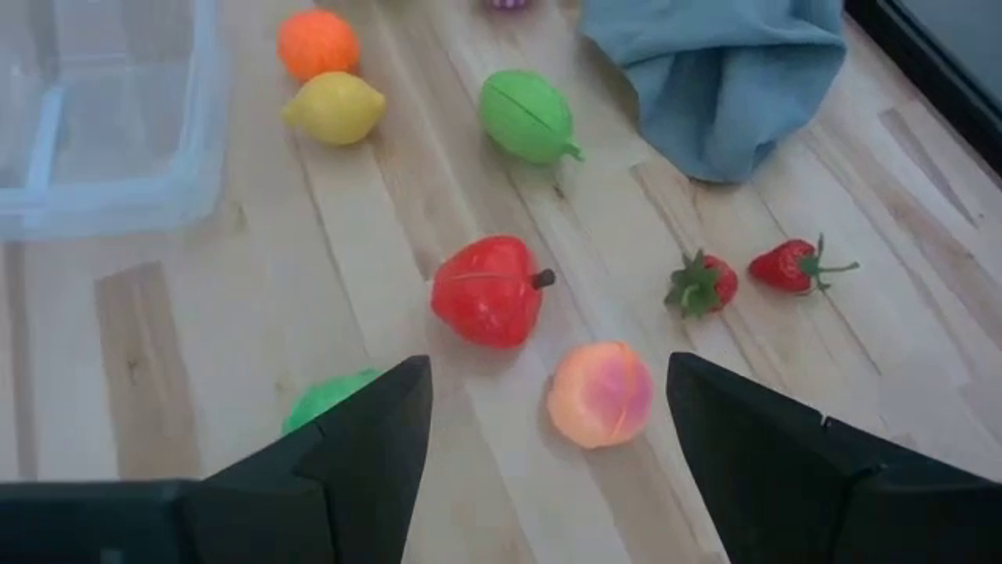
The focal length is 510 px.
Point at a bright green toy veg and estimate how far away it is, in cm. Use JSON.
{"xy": [526, 118], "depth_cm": 30.7}
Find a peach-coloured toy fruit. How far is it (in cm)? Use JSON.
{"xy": [603, 386], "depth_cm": 24.5}
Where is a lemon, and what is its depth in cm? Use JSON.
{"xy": [335, 108], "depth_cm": 30.8}
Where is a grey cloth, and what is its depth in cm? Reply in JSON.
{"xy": [728, 63], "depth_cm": 32.7}
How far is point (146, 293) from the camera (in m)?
0.29
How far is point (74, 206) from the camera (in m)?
0.24
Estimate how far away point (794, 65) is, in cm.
33.3
